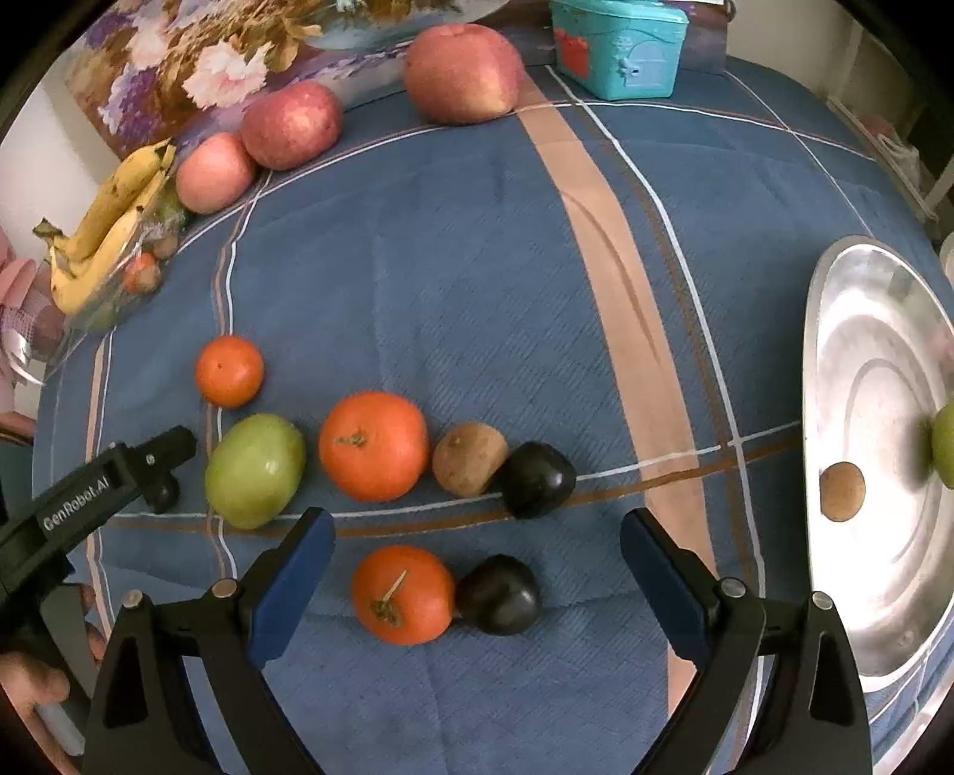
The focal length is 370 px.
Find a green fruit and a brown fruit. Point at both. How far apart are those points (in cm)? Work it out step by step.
Green fruit: pixel (253, 474), depth ≈ 12.2 cm
Brown fruit: pixel (471, 450), depth ≈ 11.8 cm
Difference across the image ≈ 8.5 cm
Depth difference = 12.2 - 11.8 = 0.4 cm
Total distance = sqrt(difference across the image^2 + depth difference^2) = sqrt(8.5^2 + 0.4^2) = 8.5 cm
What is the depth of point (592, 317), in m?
0.14
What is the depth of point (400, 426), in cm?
11.8
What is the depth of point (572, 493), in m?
0.12
